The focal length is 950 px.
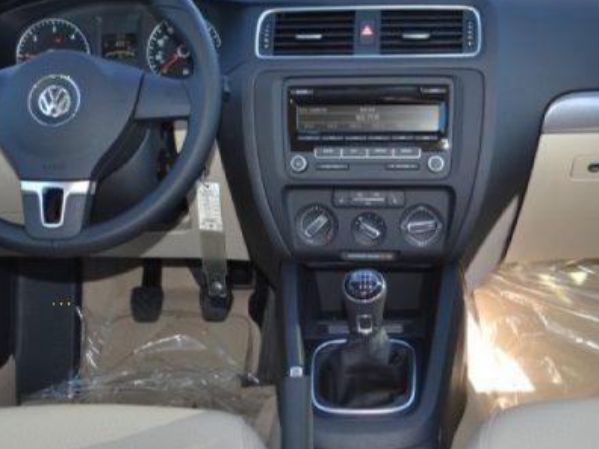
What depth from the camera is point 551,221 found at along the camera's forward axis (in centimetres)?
235

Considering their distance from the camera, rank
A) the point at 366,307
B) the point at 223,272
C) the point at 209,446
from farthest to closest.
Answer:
1. the point at 223,272
2. the point at 366,307
3. the point at 209,446

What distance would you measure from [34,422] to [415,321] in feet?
3.19

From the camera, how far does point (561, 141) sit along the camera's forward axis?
7.02ft

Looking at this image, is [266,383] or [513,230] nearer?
[513,230]

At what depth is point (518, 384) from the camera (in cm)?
270

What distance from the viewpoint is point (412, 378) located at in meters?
2.14

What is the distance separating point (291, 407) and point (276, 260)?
434 millimetres

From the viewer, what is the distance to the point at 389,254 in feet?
7.33

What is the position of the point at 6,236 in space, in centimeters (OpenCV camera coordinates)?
(-53, 2, 175)

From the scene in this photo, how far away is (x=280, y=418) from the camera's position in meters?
2.10

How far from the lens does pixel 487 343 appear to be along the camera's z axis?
2810mm

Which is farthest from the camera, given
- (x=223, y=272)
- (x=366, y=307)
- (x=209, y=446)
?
(x=223, y=272)

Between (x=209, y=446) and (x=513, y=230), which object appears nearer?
(x=209, y=446)

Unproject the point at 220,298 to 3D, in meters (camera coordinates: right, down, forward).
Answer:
(-0.24, 0.22, 2.87)

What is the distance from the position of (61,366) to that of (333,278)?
992 mm

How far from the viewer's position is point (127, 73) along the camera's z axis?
1.81 metres

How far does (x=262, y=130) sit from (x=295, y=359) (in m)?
0.52

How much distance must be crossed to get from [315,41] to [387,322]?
71cm

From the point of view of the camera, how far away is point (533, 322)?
286cm

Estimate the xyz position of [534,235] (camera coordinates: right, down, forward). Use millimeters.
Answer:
(606, 27, 2406)

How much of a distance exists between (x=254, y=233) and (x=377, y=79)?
515mm

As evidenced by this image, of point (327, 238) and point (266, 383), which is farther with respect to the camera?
point (266, 383)
